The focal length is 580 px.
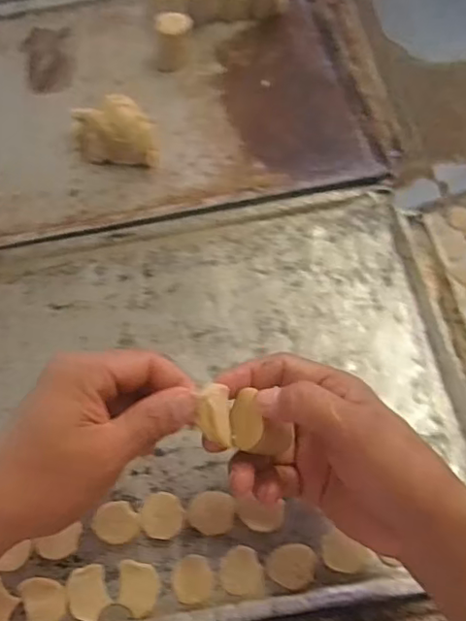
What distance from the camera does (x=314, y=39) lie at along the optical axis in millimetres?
669

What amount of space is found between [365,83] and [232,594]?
0.504 m

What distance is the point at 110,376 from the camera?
298 mm

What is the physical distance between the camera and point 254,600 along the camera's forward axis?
0.349 m

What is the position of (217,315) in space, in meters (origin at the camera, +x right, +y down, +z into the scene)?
(-0.014, 0.007, 0.477)

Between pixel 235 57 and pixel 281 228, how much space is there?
0.236 meters

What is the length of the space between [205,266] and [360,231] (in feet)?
0.427

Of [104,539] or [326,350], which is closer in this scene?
[104,539]

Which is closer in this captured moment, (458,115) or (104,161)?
(104,161)

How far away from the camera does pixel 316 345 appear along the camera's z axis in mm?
465

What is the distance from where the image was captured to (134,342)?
0.462 m

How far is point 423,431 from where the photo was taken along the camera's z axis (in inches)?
16.81

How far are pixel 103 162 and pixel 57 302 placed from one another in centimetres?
15.8

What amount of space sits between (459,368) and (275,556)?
0.200 meters

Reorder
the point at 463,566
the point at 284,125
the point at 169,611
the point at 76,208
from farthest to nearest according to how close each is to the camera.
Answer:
the point at 284,125 > the point at 76,208 > the point at 169,611 > the point at 463,566

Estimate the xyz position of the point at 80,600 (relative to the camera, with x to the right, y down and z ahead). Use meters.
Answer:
(-0.100, 0.190, 0.343)

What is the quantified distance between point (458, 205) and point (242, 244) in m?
0.476

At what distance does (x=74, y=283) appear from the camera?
485 millimetres

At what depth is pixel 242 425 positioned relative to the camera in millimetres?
326

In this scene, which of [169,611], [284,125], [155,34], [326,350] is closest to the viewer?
[169,611]

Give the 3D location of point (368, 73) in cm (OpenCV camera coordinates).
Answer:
(12.7, -22.0, 64.7)

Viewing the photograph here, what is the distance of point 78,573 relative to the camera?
35.4cm

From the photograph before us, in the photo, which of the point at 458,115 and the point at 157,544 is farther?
the point at 458,115
